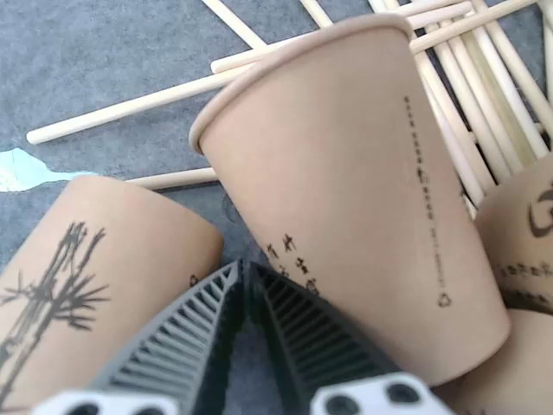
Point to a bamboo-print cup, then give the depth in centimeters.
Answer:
(78, 277), 10.1 centimeters

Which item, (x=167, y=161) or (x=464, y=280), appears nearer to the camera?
(x=464, y=280)

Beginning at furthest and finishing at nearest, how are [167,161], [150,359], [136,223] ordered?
[167,161] → [136,223] → [150,359]

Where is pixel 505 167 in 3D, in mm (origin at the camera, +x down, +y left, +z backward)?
(-16, -93, -160)

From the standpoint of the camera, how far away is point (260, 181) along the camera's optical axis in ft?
0.35

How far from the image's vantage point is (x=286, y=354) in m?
0.09

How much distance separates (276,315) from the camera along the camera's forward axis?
0.10 meters

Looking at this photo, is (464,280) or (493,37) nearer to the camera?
(464,280)

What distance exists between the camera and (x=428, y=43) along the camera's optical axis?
0.18 m

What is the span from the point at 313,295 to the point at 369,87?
0.182 feet

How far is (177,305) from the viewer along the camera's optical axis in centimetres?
10.3

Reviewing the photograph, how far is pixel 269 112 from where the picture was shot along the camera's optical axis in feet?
0.33

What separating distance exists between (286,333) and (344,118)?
0.175 ft

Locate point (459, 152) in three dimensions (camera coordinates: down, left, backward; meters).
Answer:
(-0.023, -0.075, -0.161)

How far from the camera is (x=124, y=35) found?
7.10 inches

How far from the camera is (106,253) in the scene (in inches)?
4.12

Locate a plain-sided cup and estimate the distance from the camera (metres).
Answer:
[345,191], 0.097 metres

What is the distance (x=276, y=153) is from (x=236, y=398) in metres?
0.09

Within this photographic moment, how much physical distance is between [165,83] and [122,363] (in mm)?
128
